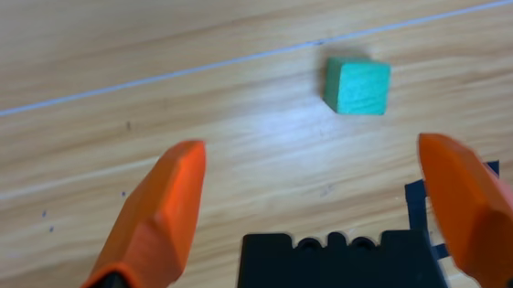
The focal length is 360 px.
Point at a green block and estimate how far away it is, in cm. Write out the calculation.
Position in the image: (357, 82)
Edge pixels: (326, 83), (388, 89)
Size in the image = √((388 - 326)² + (89 - 83)²) = 62 px
Actual size ≈ 5.0 cm
Distance = focal length × actual size / size in the image = 360 × 5.0 / 62 = 29.0 cm
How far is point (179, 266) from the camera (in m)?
0.106
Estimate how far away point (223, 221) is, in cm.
33.7
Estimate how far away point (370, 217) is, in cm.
36.0
